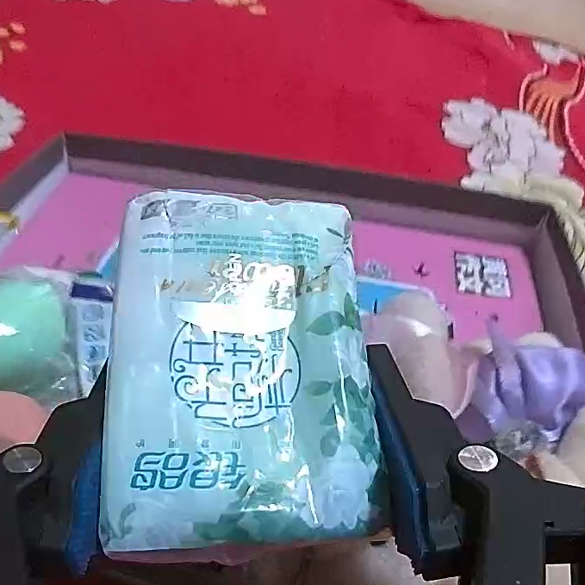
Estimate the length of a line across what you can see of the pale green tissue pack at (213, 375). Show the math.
Real size ≈ 4.8 cm
Edge pixels: (108, 375), (368, 375)
Size in pixels = 368 - 108 = 260 px
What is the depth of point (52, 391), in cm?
17.1
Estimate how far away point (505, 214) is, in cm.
27.8
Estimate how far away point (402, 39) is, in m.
0.490
